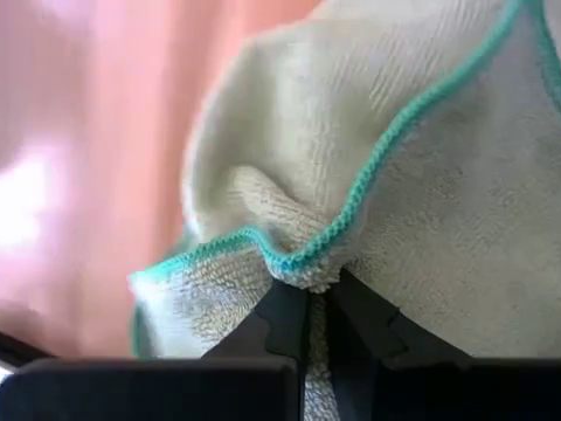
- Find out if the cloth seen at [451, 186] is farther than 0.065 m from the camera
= yes
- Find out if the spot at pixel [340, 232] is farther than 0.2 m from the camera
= no
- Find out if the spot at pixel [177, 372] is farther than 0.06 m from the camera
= no
